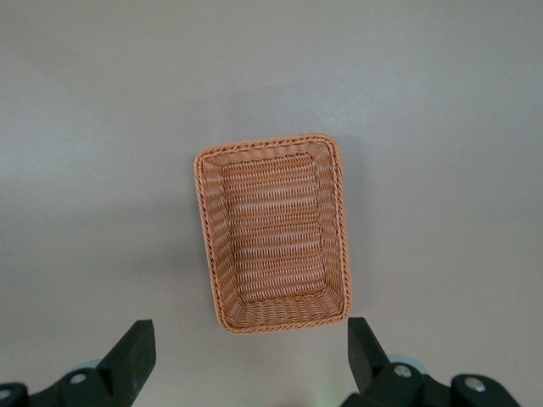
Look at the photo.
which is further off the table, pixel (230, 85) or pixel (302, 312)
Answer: Pixel (302, 312)
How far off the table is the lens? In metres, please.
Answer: 0.600m
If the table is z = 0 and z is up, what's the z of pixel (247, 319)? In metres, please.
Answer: 0.027m
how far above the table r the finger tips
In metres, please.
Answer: 0.448m
